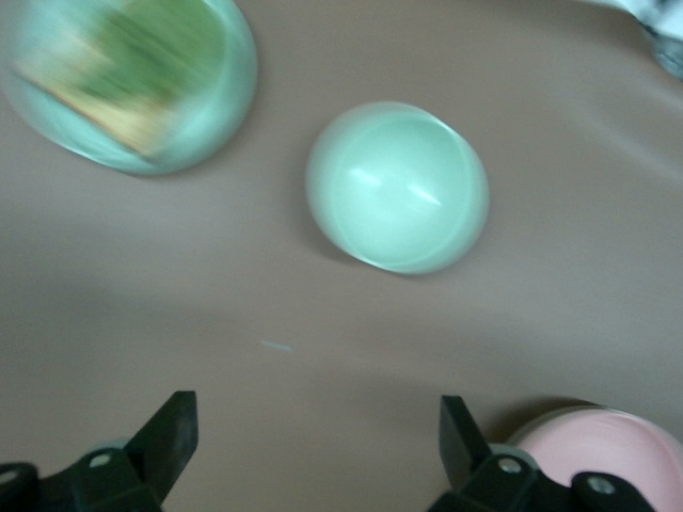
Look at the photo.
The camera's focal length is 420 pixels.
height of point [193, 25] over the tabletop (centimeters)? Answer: 3
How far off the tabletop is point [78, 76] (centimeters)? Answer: 3
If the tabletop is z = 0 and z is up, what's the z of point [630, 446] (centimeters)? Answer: 2
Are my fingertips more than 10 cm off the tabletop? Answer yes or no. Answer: Yes.
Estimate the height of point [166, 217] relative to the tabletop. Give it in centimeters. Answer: 0
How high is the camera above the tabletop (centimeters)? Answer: 39
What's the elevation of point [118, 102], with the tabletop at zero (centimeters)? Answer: 3
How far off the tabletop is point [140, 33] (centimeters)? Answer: 3
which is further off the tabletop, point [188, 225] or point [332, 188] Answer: point [332, 188]
